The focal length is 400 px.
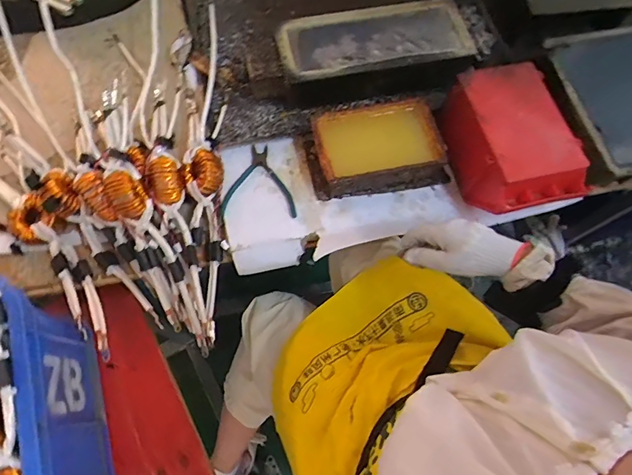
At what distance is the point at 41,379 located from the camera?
0.493 m

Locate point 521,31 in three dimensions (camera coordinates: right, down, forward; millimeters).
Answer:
(439, -439, 859)

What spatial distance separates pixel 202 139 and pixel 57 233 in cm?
28.6

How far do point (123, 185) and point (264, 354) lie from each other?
14.65 inches

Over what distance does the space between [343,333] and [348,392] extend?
0.399 feet

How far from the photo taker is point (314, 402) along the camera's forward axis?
0.586m

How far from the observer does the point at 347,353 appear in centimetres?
64.9

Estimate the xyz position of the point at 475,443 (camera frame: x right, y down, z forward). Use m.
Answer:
(0.102, 0.132, 0.257)

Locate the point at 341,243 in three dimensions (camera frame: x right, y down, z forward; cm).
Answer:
(4.0, 1.0, 64.4)

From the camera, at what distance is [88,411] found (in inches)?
23.57

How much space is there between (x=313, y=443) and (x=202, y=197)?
40.9 centimetres

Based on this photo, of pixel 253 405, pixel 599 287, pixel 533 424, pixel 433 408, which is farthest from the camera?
pixel 253 405

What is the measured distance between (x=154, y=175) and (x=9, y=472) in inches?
16.13

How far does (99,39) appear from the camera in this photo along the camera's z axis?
2.752 feet

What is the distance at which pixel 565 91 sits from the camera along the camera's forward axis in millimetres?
712

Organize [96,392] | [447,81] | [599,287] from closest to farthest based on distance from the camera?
[599,287] < [96,392] < [447,81]

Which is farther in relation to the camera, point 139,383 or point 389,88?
point 389,88

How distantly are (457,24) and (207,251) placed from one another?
2.020 ft

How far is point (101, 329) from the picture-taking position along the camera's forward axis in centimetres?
59.3

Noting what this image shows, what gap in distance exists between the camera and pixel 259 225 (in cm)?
65.8

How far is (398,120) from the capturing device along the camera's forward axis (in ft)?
2.194

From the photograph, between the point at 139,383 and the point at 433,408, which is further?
the point at 139,383

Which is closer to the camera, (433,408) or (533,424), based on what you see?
(533,424)
